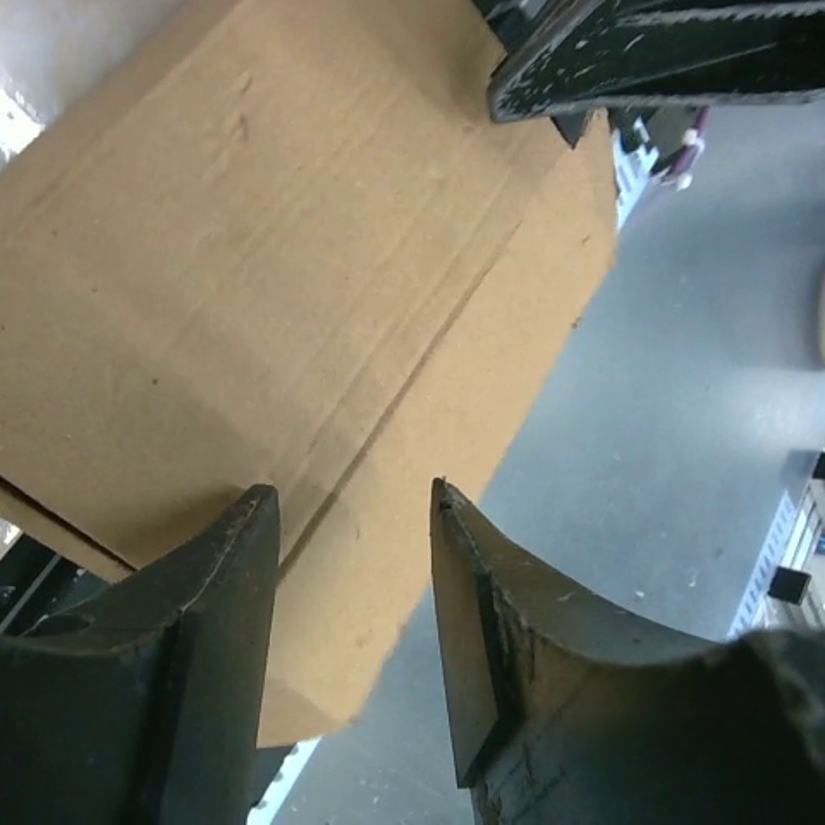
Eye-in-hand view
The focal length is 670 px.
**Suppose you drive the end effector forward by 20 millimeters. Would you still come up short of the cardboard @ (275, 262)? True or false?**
True.

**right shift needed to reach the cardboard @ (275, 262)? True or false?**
False.

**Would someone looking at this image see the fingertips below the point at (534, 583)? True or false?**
False.

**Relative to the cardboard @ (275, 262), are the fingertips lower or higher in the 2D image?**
Lower.

